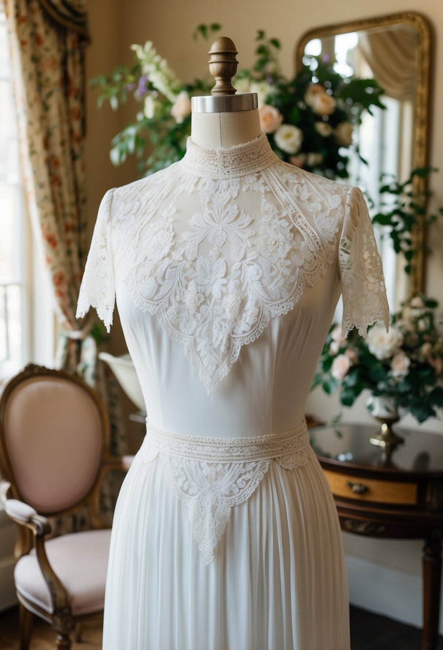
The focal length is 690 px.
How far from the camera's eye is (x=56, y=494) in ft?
8.29

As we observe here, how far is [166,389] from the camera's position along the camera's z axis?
4.31 feet

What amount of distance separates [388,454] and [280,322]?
1360mm

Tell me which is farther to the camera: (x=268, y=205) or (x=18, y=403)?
(x=18, y=403)

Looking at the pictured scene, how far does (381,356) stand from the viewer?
2412 millimetres

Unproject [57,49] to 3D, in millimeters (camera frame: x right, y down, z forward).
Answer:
(-710, -1192, 3006)

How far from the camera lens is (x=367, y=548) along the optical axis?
303 centimetres

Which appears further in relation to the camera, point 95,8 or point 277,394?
point 95,8

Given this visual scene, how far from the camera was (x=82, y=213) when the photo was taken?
317 centimetres

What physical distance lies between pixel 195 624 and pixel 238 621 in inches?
3.2

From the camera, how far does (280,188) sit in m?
1.34

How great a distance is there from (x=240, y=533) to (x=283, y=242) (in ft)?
1.76

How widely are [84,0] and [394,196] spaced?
161 cm

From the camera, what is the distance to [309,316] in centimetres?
126

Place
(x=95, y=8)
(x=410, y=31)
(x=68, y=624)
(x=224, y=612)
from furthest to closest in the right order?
(x=95, y=8), (x=410, y=31), (x=68, y=624), (x=224, y=612)

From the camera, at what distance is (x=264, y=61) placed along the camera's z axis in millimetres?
2748

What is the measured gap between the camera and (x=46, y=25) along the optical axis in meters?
2.94

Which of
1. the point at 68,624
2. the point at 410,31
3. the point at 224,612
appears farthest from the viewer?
the point at 410,31

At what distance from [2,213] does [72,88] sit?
2.07 ft

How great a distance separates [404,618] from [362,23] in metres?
2.43

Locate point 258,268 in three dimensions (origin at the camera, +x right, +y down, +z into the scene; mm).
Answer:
(67, -101, 1246)

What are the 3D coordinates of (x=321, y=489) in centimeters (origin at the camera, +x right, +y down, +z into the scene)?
(20, 32, 135)
